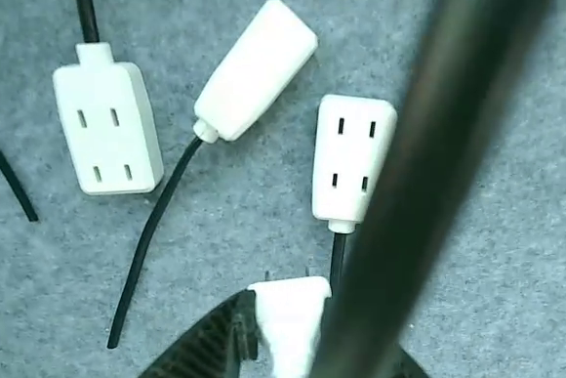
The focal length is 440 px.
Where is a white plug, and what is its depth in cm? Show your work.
Pixel: (104, 107)
Endpoints: (88, 43), (125, 192)
Apparent size = sqrt((125 - 88)^2 + (192 - 43)^2) = 154 px
True size: about 5.6 cm
Distance from the camera = focal length * true size / apparent size = 440 * 5.6 / 154 = 16.0 cm
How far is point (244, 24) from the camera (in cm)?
17.3
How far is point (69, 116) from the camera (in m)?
0.17
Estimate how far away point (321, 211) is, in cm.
18.3
